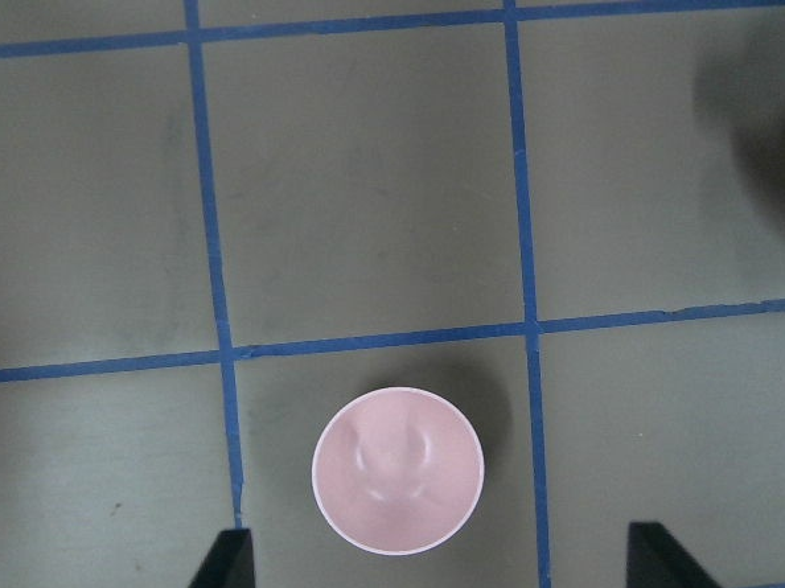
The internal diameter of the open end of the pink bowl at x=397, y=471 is 4.5 inches.
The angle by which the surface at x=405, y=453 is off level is 4°.
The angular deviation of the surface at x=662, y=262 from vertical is 90°.
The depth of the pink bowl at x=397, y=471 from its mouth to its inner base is 1.8 inches.
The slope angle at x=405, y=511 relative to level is 50°.
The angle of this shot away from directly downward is 4°.
